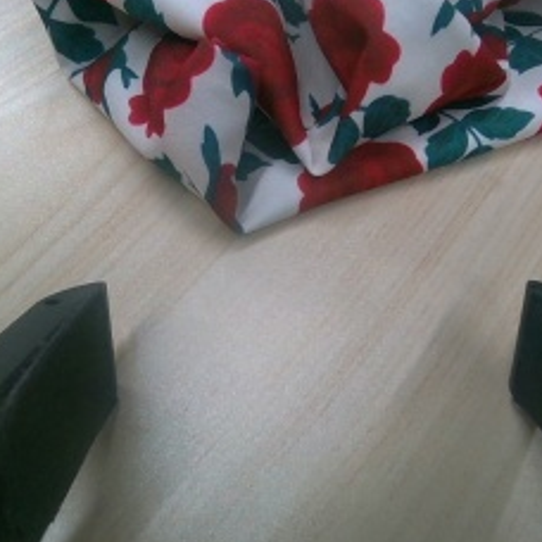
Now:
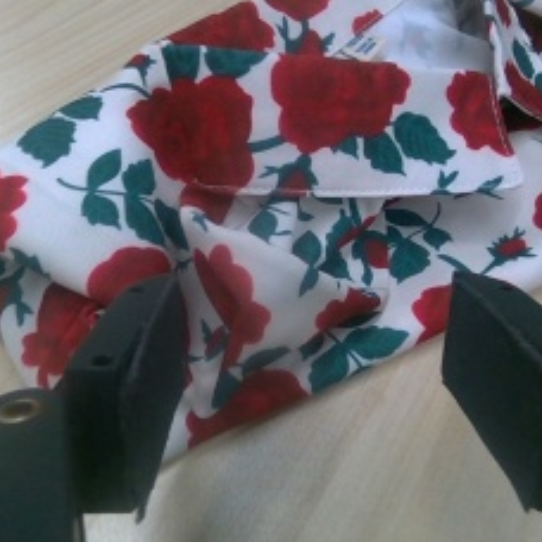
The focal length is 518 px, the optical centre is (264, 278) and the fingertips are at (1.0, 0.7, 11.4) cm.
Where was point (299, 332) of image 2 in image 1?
[425, 85]
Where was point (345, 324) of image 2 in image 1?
[463, 104]
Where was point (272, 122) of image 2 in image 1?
out of view
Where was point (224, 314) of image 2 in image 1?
[343, 69]
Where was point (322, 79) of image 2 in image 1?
out of view
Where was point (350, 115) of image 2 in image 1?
out of view
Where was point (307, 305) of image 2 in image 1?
[438, 50]
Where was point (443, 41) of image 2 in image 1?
out of view
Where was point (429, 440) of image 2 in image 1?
out of view
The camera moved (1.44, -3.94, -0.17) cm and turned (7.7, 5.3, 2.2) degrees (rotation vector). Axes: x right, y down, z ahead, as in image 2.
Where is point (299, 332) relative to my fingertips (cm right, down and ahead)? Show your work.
In image 1: (425, 85)
Lens distortion: small
Without the rotation = (425, 85) rotated by (-7.7, -5.3, -2.2) degrees = (363, 160)
Disparity in y = 160 - 332 = -172 px
Pixels from centre = 160 - 278 = -118 px
Depth = (focal length · move down - pixels from centre · move ahead) / disparity = (518 · (-3.94) - (-118) · (-0.17)) / (-172) = (-2040.92 - 20.06) / (-172) = -2060.98 / (-172) = 12.0 cm
Right of the camera = (x - centre x) · depth / focal length = (299 - 264) · 12.0 / 518 = 0.8 cm
Down from the camera = (y - centre y) · depth / focal length = (332 - 278) · 12.0 / 518 = 1.3 cm
Offset = (right, down, depth) - fingertips = (0.8, 1.3, 12.0) - (1.0, 0.7, 11.4) = (-0.2, 0.6, 0.6) cm
Would closing now pinch that exact spot? yes
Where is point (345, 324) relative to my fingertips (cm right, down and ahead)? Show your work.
In image 1: (463, 104)
Lens distortion: small
Without the rotation = (463, 104) rotated by (-7.7, -5.3, -2.2) degrees = (399, 176)
Disparity in y = 176 - 324 = -148 px
Pixels from centre = 176 - 278 = -102 px
Depth = (focal length · move down - pixels from centre · move ahead) / disparity = (518 · (-3.94) - (-102) · (-0.17)) / (-148) = (-2040.92 - 17.34) / (-148) = -2058.26 / (-148) = 13.9 cm
Right of the camera = (x - centre x) · depth / focal length = (345 - 264) · 13.9 / 518 = 2.2 cm
Down from the camera = (y - centre y) · depth / focal length = (324 - 278) · 13.9 / 518 = 1.2 cm
Offset = (right, down, depth) - fingertips = (2.2, 1.2, 13.9) - (1.0, 0.7, 11.4) = (1.2, 0.5, 2.5) cm
Would closing now pinch that exact spot? no
